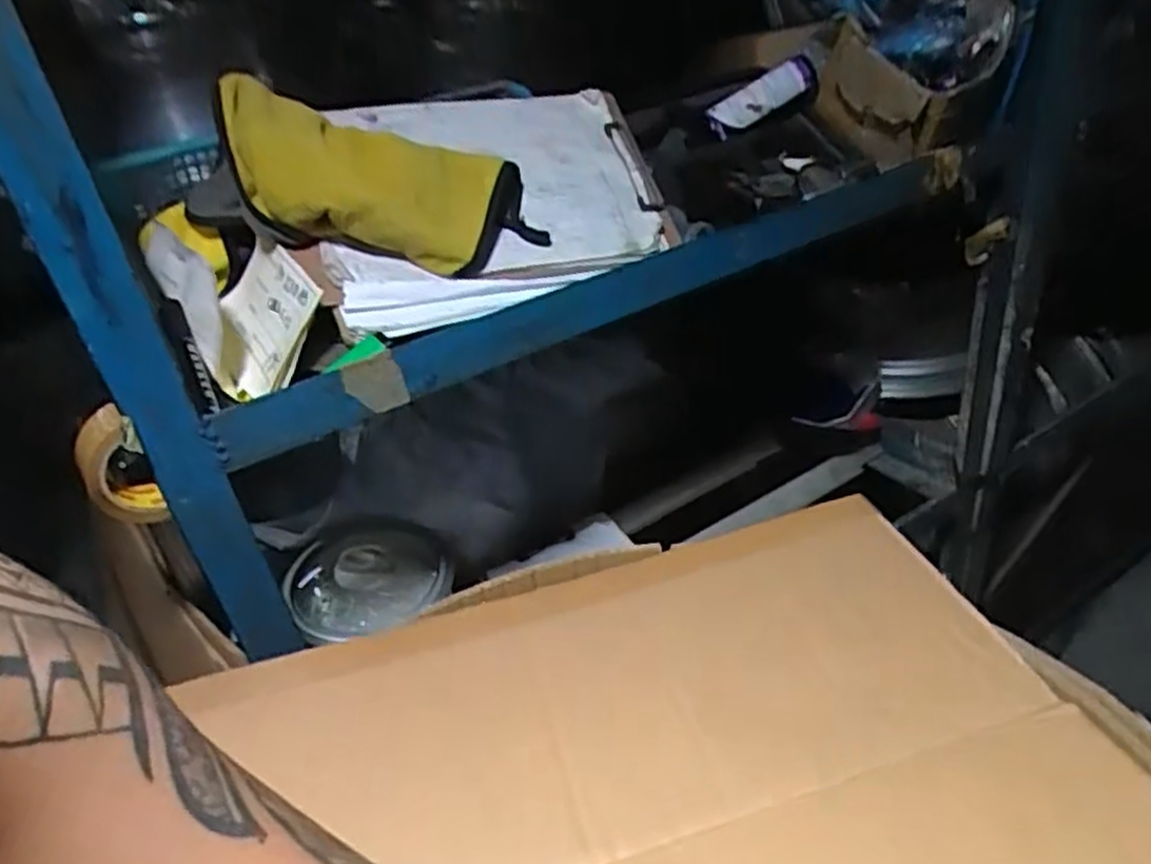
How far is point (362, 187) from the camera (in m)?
0.65
